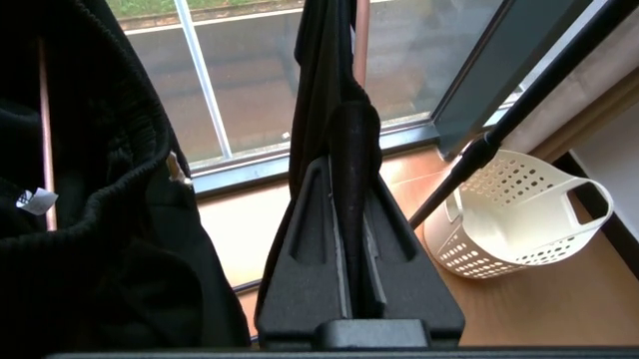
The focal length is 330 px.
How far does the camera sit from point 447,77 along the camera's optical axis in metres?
1.187

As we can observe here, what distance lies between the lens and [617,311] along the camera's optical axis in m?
1.101

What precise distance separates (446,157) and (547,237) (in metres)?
0.480

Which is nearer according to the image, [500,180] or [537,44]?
[537,44]

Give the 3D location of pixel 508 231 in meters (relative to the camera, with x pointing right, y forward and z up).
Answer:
(0.689, 1.140, -0.185)

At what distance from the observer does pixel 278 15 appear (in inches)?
32.58

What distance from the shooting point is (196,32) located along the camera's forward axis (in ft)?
2.665

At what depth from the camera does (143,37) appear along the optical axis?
2.588 feet

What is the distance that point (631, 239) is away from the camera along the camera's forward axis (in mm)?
1177

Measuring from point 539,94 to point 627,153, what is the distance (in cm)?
132.9

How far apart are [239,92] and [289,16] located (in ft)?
0.957

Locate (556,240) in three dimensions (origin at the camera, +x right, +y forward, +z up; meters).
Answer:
(0.721, 0.951, -0.182)

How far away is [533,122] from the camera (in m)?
1.070

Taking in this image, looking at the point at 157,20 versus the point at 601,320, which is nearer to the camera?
the point at 157,20

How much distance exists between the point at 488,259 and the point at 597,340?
57.0 centimetres

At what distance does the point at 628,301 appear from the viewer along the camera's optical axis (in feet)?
3.683

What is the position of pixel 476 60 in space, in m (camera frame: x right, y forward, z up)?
(0.535, 1.061, 0.397)

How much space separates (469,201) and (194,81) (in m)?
1.031

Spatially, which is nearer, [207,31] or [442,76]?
[207,31]

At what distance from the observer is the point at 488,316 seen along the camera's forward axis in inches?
41.81

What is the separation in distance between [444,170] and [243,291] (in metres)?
0.924
